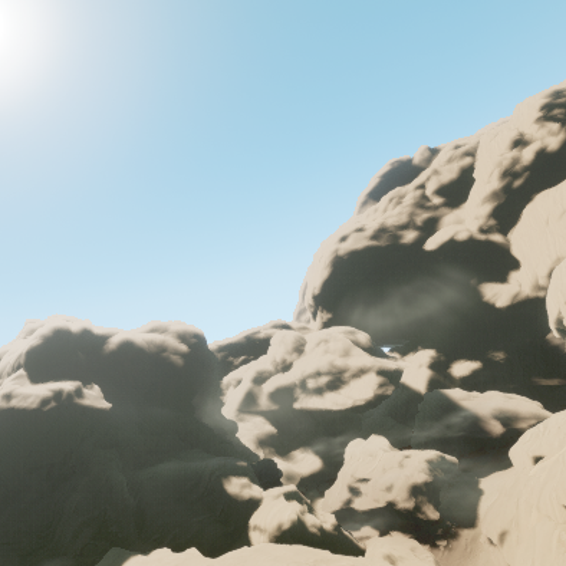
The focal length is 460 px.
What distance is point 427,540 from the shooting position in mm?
59223

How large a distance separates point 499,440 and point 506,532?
30080 mm

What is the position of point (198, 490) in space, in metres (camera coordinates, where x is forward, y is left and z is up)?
(56.13, 10.61, -24.56)

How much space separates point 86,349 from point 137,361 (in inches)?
319

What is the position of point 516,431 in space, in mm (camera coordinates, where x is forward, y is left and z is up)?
(80550, -35169, -22795)

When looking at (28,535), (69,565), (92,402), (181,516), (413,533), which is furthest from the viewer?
(413,533)

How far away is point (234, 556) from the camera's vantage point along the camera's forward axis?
41.5 metres

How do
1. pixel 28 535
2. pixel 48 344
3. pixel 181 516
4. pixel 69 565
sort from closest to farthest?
1. pixel 69 565
2. pixel 28 535
3. pixel 181 516
4. pixel 48 344

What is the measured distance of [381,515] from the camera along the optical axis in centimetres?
6456

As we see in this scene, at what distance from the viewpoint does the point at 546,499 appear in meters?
49.0

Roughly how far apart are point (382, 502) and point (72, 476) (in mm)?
38254

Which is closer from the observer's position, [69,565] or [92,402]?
[69,565]

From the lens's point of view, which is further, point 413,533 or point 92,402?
point 413,533

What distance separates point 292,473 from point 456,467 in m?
26.2

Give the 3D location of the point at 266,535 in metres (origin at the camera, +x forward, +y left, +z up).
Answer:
(49.29, 2.31, -25.38)

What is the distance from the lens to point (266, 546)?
4310 centimetres

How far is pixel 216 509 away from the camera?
54273mm

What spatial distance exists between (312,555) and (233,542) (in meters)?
13.0

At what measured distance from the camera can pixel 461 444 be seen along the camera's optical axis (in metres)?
82.1

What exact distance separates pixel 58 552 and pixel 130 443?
16.2 meters

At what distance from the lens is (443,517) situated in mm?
62078

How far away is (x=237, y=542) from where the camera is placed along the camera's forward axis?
50.9 m

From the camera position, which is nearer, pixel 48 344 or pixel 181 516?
pixel 181 516
